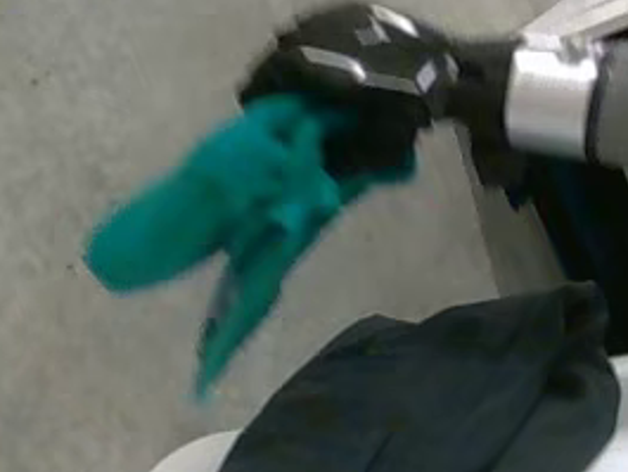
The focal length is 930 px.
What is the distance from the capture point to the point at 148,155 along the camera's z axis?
1.014 meters

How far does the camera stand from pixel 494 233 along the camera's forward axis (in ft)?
5.743

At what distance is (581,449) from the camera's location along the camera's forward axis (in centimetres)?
56.8

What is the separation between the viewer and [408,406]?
59.6 cm

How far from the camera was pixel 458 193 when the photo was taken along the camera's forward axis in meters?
1.661

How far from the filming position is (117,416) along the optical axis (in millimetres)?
886

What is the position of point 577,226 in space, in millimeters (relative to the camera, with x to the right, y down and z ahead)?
(519, -20, 1859)

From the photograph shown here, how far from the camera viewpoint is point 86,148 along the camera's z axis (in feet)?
3.080

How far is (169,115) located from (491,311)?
1.764ft

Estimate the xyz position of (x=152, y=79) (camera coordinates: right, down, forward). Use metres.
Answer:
(-0.184, -0.179, 1.053)

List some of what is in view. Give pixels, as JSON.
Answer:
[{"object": "green towel", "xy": [235, 207]}]

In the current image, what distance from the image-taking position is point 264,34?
1265mm

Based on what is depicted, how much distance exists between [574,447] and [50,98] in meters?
0.604
